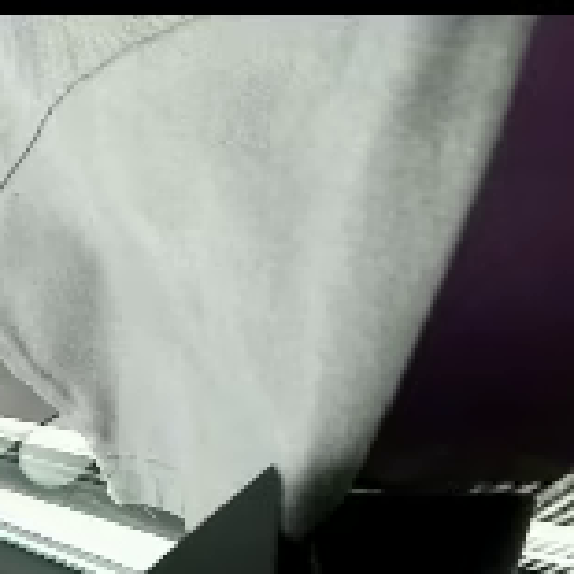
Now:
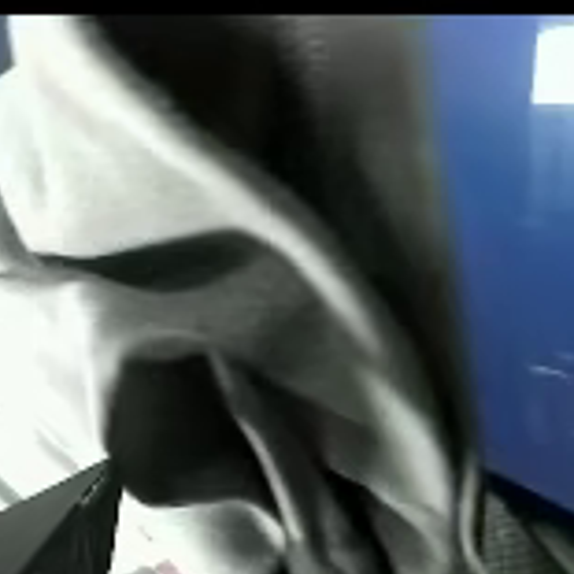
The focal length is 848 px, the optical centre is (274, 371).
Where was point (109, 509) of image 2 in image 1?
on the gripper
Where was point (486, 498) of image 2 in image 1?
on the gripper
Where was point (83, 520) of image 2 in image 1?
on the gripper
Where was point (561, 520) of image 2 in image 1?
on the gripper
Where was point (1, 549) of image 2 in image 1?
on the gripper
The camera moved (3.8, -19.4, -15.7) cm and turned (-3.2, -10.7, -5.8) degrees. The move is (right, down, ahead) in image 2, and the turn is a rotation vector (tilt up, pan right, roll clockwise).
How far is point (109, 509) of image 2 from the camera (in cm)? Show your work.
Match in image 1: it moves with the camera, so can't triangulate
Depth ≈ 16.1 cm
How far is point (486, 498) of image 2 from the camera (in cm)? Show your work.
Match in image 1: it moves with the camera, so can't triangulate
Depth ≈ 15.6 cm
